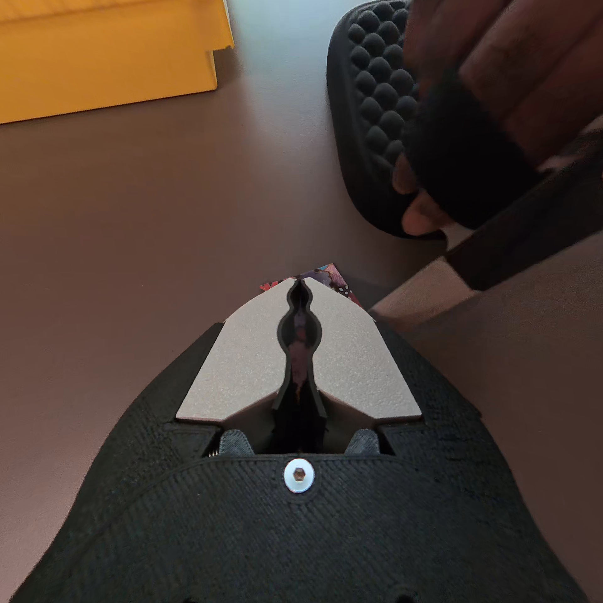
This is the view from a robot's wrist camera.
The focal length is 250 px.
Operator: Report the point-to-point distance between the floral patterned paper @ column 329, row 277 and the point at column 175, row 221. [cm]
Robot: 10.3
Operator: Report the point-to-point distance between the point at column 474, row 162 and the yellow box @ column 98, row 55. [cm]
Robot: 21.5
Operator: Report the point-to-point distance between the black bumpy cushion @ column 372, row 98 and the point at column 564, row 502. [cm]
Robot: 23.2
Operator: Report the point-to-point distance between the point at column 12, row 329 and the point at column 157, row 289. [cm]
Robot: 8.2
Operator: Report the point-to-point distance between the point at column 197, row 246 and the point at column 575, row 342. [cm]
Robot: 21.9
Operator: How far away does the black bumpy cushion @ column 372, row 98 sit from the point where this was shot, in cm?
Robot: 15.2
